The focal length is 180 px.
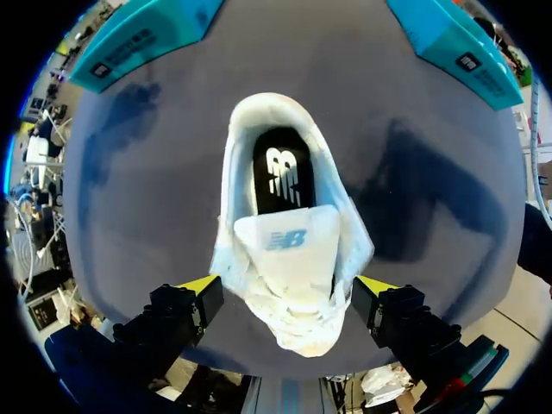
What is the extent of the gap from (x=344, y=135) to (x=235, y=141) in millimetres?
147

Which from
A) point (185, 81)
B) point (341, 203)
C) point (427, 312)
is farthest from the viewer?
point (185, 81)

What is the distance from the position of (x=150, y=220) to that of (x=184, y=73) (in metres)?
0.244

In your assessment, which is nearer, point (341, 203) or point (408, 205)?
point (341, 203)

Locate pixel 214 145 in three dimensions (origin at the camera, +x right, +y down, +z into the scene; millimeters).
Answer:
(-95, -86, 209)

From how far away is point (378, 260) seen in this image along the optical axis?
0.221 meters

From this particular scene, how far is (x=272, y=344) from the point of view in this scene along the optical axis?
9.30 inches

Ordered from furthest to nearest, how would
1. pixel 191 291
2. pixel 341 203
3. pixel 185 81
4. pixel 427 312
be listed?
pixel 185 81 > pixel 341 203 > pixel 191 291 > pixel 427 312

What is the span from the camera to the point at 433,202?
21.2 centimetres

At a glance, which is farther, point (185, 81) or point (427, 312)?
point (185, 81)

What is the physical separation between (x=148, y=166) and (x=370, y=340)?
46.2 centimetres

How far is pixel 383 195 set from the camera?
21.2cm

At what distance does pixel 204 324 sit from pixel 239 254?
0.056 metres

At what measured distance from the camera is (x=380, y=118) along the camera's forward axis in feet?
0.661

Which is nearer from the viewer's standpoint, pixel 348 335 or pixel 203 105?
pixel 203 105

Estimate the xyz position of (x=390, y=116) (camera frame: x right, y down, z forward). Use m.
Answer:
(0.144, -0.135, 0.200)

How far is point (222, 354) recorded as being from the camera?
0.242m

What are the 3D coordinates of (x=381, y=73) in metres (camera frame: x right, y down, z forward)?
(0.145, -0.215, 0.192)

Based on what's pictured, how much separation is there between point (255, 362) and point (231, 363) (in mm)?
51

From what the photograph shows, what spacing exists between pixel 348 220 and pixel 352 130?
0.484 ft

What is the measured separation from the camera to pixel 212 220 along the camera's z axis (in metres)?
0.218

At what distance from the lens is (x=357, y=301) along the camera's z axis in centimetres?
9.5

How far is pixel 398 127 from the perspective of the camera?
0.202 m
